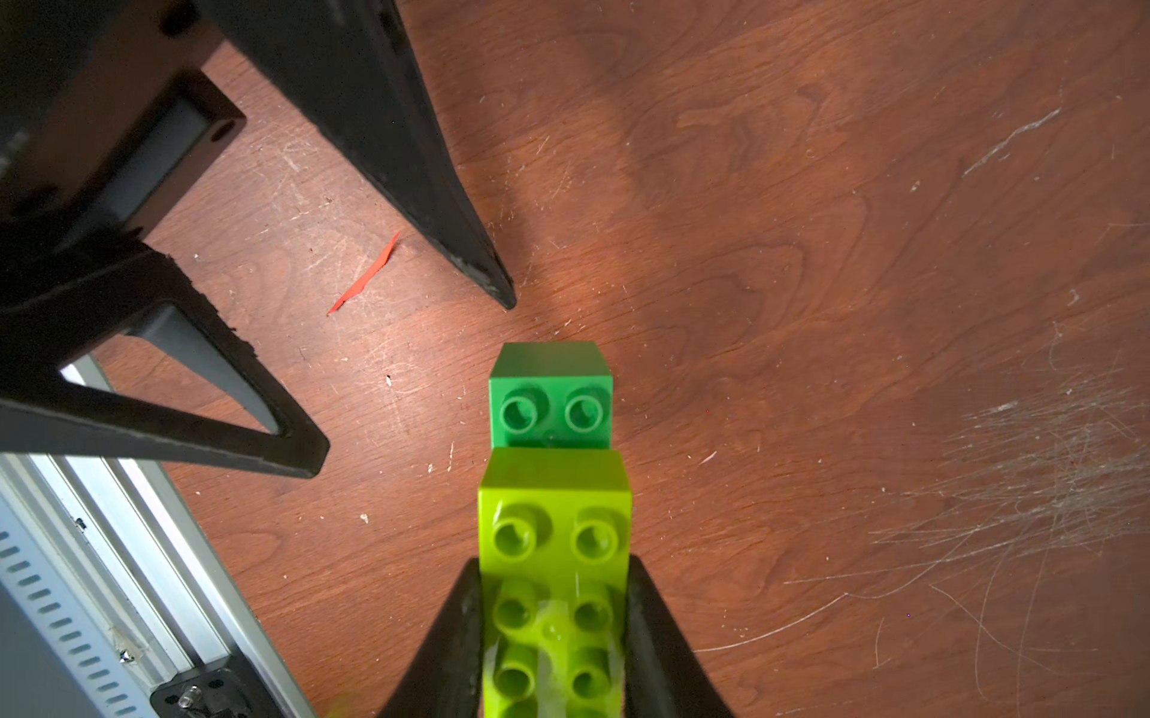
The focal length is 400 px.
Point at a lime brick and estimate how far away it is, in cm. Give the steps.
Pixel: (553, 495)
Opposite edges: (482, 582), (625, 582)
Size in the image = 625 - 482 = 143 px
True size ≈ 3.1 cm
Distance from the camera = focal length · true size / size in the image = 400 · 3.1 / 143 = 8.7 cm
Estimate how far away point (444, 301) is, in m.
0.230
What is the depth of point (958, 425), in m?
0.253
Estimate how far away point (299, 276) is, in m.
0.226
